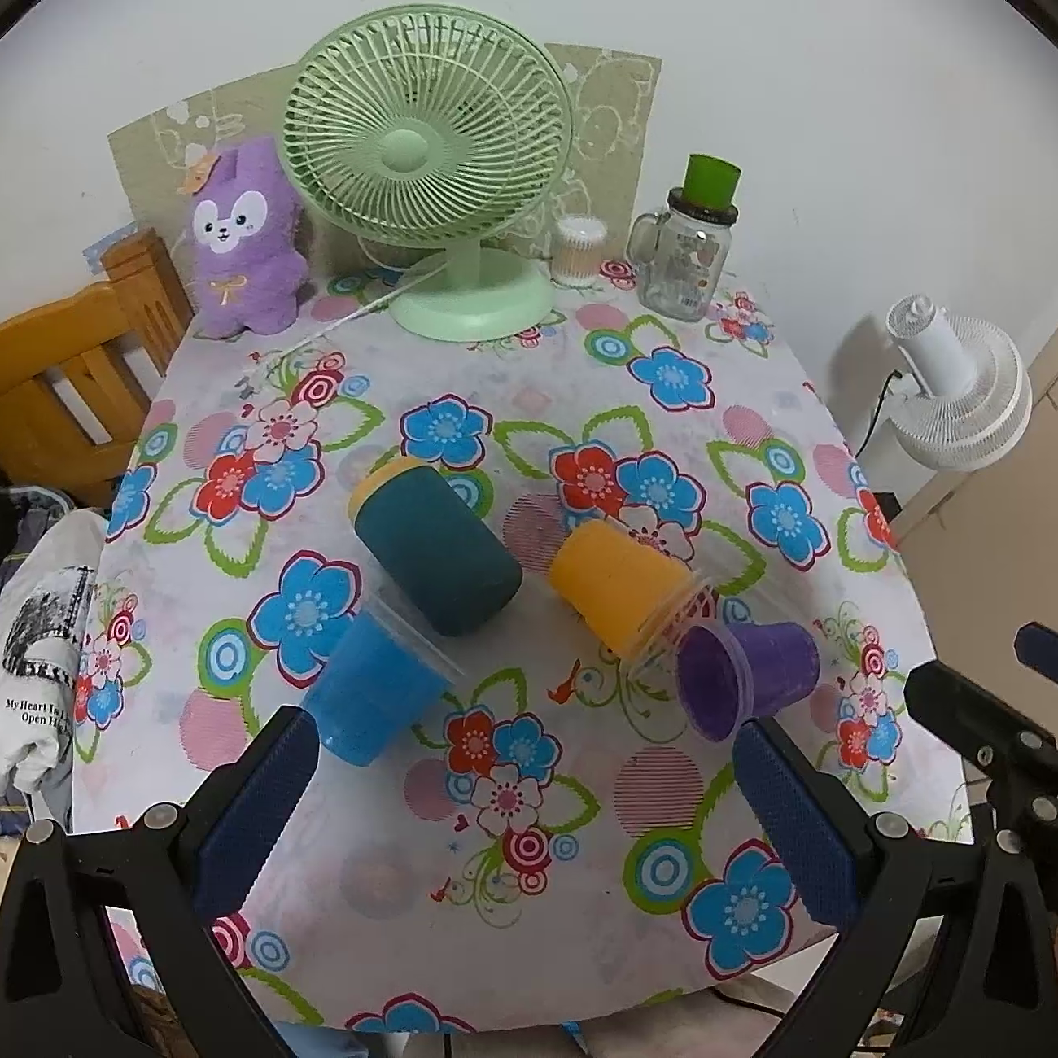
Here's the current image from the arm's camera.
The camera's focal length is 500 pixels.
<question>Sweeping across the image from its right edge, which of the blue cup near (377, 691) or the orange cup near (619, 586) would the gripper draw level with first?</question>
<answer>the orange cup</answer>
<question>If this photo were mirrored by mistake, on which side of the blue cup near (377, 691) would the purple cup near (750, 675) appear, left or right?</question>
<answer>left</answer>
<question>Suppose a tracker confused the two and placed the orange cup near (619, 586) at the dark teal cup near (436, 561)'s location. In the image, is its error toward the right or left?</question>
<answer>left</answer>
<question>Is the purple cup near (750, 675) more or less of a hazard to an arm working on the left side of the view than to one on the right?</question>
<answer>less</answer>
